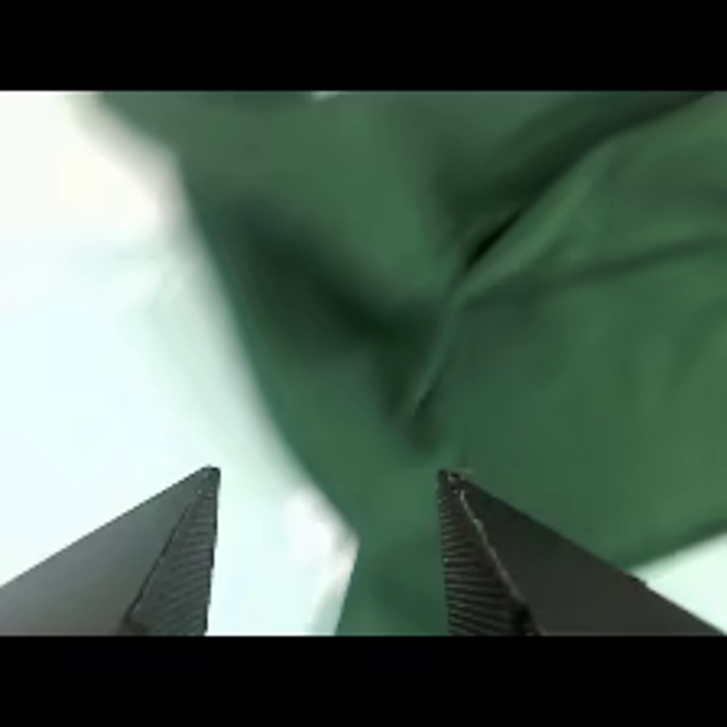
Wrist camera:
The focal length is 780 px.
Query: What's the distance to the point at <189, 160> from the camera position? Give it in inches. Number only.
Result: 11.0
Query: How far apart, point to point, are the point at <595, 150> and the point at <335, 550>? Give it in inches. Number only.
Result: 8.2
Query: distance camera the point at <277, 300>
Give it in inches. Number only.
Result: 12.0
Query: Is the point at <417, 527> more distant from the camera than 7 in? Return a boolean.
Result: true
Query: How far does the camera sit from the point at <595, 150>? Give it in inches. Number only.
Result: 12.9
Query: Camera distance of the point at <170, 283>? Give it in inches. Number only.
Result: 11.4
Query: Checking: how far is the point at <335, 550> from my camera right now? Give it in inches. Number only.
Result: 13.9
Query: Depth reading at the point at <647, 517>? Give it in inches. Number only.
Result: 16.2
